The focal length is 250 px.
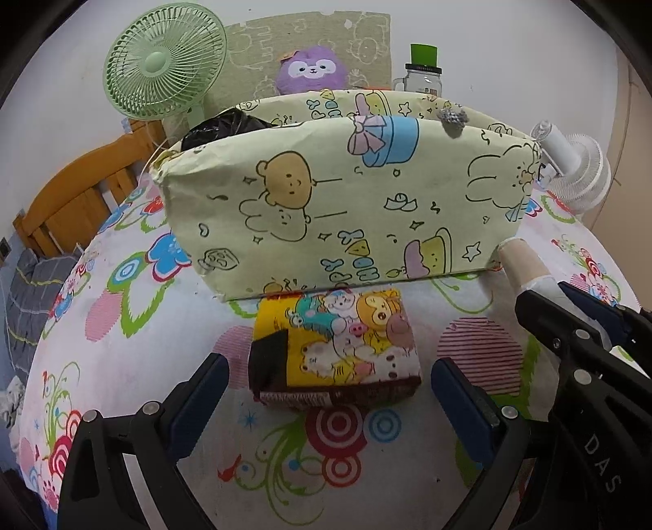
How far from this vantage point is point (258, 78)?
40.0cm

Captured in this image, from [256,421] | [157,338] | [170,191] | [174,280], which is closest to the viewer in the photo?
[170,191]

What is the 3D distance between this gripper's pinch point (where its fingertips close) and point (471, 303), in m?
0.094

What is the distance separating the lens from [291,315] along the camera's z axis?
114mm

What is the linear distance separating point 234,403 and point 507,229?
18.5 centimetres

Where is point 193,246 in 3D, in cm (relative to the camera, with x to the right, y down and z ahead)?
(-6.8, -1.9, 11.3)

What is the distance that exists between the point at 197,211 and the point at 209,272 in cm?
4.2

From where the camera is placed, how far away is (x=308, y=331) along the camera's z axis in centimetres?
10.9

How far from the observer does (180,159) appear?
7.5 centimetres

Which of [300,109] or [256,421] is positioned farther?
[300,109]

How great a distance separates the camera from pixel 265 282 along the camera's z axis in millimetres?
138

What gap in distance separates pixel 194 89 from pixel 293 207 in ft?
1.228

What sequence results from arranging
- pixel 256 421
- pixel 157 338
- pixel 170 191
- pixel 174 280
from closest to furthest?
pixel 170 191 < pixel 256 421 < pixel 157 338 < pixel 174 280

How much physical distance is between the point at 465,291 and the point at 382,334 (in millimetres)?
79

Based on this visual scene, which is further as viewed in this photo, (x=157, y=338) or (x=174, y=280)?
(x=174, y=280)

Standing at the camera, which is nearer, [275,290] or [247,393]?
[247,393]

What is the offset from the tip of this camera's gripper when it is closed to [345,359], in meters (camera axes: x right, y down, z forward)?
(0.007, -0.004, -0.030)

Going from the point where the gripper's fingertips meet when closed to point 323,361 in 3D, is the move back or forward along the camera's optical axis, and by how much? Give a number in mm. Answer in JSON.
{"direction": "back", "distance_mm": 30}

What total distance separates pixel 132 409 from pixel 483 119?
29.5 centimetres

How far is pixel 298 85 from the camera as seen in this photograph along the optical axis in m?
0.349

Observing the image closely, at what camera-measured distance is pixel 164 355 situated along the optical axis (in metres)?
0.131

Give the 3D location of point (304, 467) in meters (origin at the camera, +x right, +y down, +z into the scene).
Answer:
(-0.011, 0.081, 0.091)

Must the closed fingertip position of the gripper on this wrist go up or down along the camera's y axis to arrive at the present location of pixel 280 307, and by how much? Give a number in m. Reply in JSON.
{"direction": "up", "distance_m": 0.024}

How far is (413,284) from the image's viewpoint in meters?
0.152

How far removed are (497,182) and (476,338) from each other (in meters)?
0.086

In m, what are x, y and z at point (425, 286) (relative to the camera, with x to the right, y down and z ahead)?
(0.061, 0.001, 0.151)

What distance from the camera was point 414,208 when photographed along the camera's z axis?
0.349 feet
